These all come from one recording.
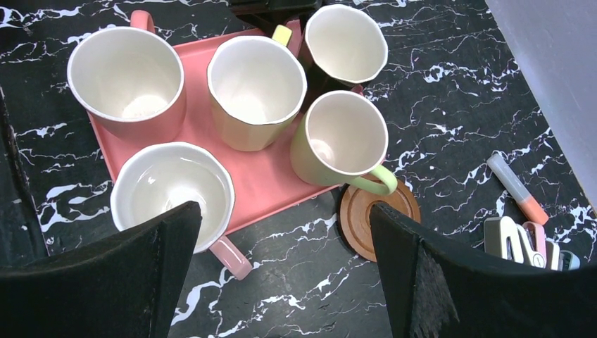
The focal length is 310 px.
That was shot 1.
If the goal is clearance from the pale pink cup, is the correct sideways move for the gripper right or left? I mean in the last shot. right
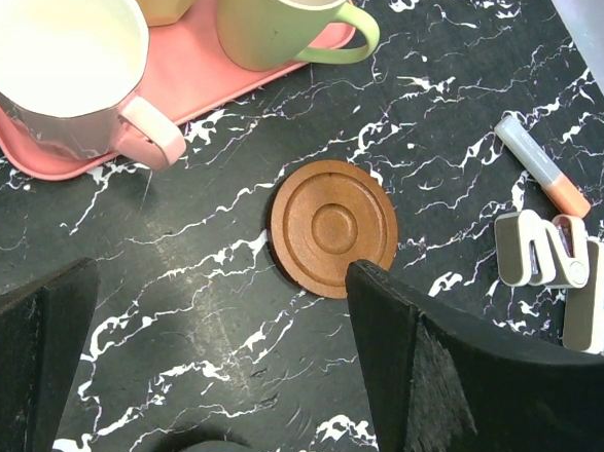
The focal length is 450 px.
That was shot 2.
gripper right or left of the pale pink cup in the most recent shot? right
